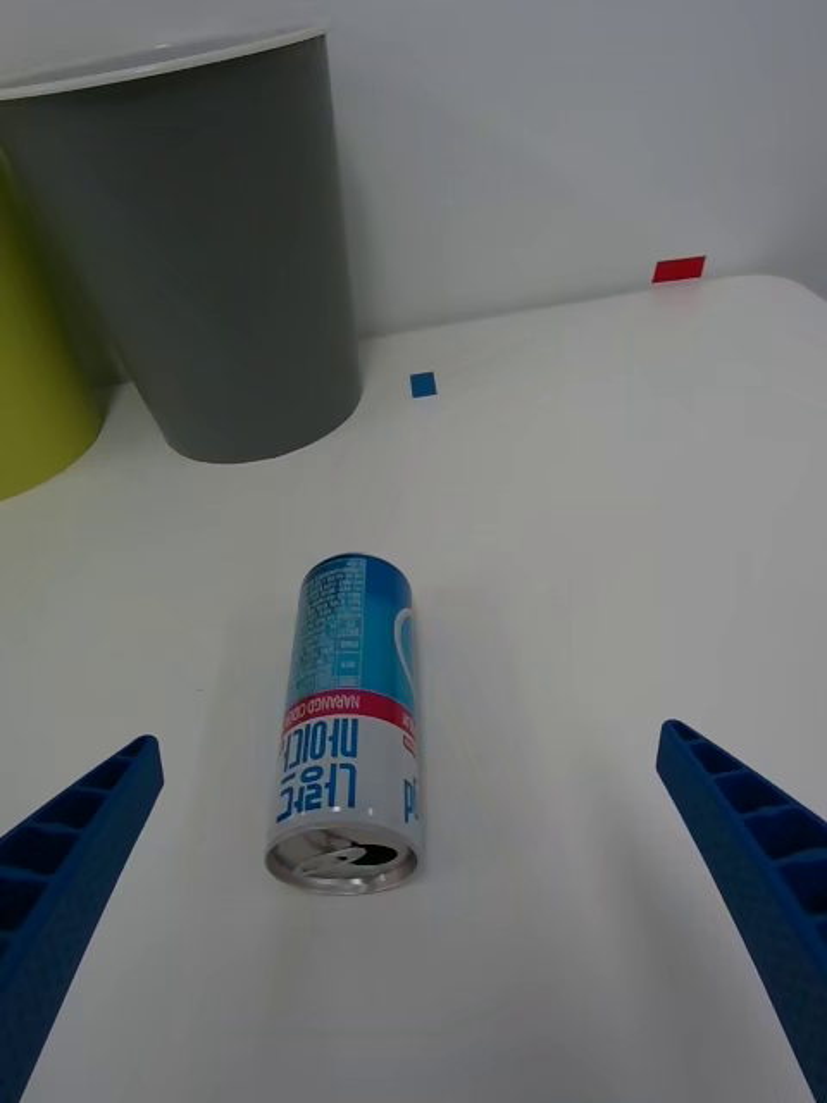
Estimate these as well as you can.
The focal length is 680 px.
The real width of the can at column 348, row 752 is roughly 5 centimetres.
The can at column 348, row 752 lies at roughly 23 centimetres from the camera.
